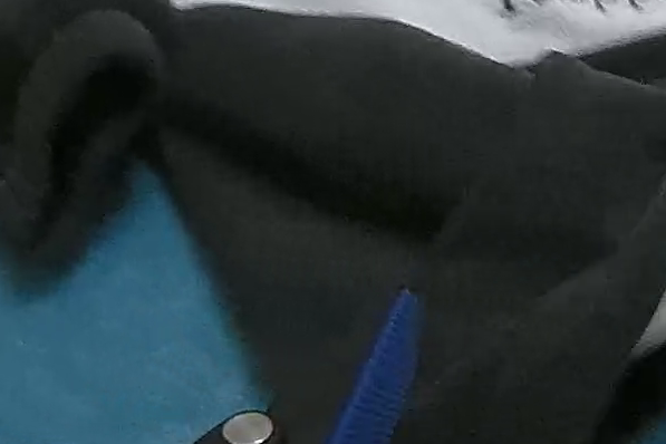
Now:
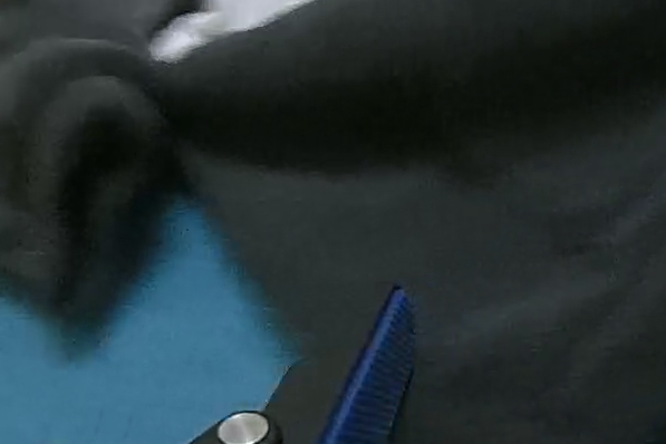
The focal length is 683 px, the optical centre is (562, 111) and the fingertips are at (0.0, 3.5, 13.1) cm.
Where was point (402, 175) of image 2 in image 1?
[386, 182]
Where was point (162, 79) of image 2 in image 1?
[173, 29]
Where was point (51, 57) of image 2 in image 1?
out of view
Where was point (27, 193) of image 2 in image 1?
[14, 120]
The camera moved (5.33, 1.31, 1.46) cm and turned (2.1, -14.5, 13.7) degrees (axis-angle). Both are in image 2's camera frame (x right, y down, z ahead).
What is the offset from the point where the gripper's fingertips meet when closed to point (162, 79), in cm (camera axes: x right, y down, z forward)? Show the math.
Same point in image 1: (173, 29)
Lens distortion: noticeable, but triangulation still works here
Without the rotation = (173, 29) rotated by (-2.1, 14.5, -13.7) degrees = (372, 127)
Disparity in x = 372 - 162 = 210 px
Pixels from centre = 372 - 562 = -190 px
Depth = (focal length * move right - pixels from centre * move ahead) / disparity = (683 * 5.33 - (-190) * 1.46) / 210 = (3640.39 - (-277.4)) / 210 = 3917.79 / 210 = 18.7 cm
Right of the camera ~ -12.5 cm
Down from the camera ~ -1.0 cm
Offset = (right, down, depth) - fingertips = (-12.5, -1.0, 18.7) - (0.0, 3.5, 13.1) = (-12.5, -4.5, 5.6) cm
Between the fingers? no
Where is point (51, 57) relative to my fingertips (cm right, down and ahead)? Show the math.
Same point in image 1: out of view, so can't triangulate
Depth by eye ~ 15.8 cm
Right of the camera ~ -14.9 cm
Down from the camera ~ -1.6 cm
Offset = (right, down, depth) - fingertips = (-14.9, -1.6, 15.8) - (0.0, 3.5, 13.1) = (-14.9, -5.1, 2.7) cm
Between the fingers? no
